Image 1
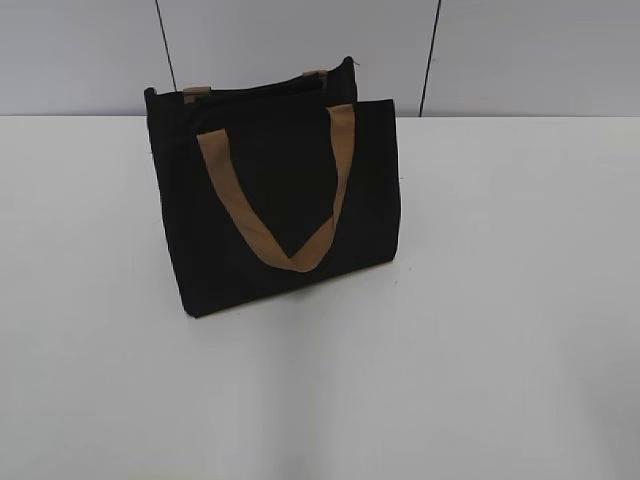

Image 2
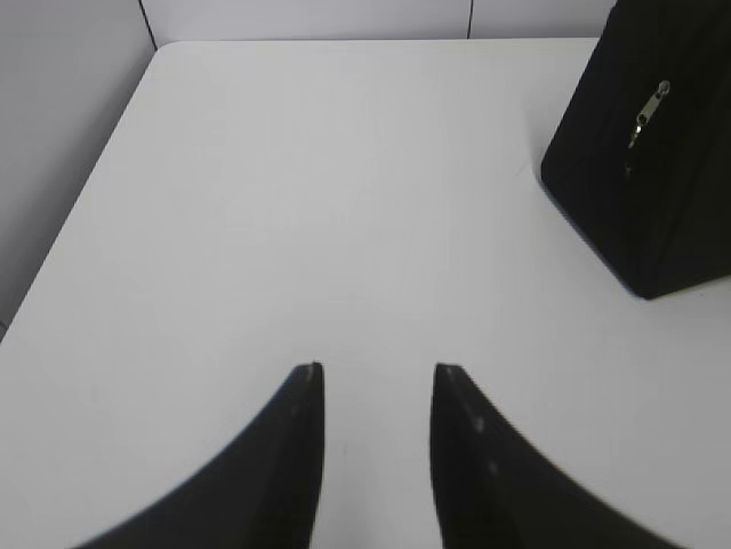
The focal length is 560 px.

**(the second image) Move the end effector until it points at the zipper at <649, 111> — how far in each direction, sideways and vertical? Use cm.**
17.7 centimetres to the right, then 2.9 centimetres up

